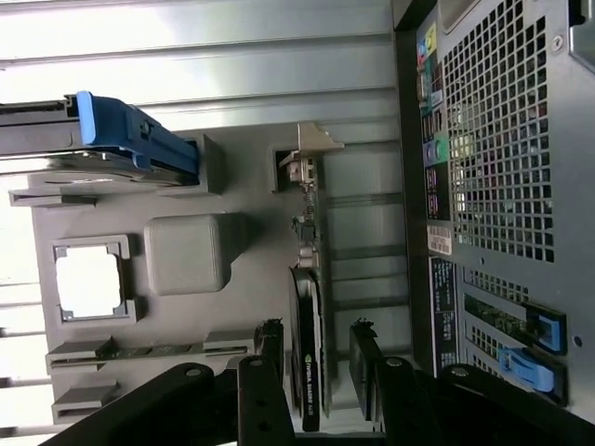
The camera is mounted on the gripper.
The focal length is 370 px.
i need the depth for the grey moulded tray located at (x=251, y=280)
(A) 10.9 inches (B) 5.4 inches
A
i need the depth for the spot at pixel (x=466, y=293)
(A) 17.2 inches (B) 9.9 inches
B
i need the depth for the thin black fan-faced gpu card located at (x=310, y=372)
(A) 31.9 inches (B) 4.0 inches (C) 8.0 inches (D) 16.0 inches
C
i need the depth for the spot at pixel (x=203, y=54)
(A) 10.6 inches (B) 16.1 inches (C) 36.5 inches (D) 24.2 inches
A
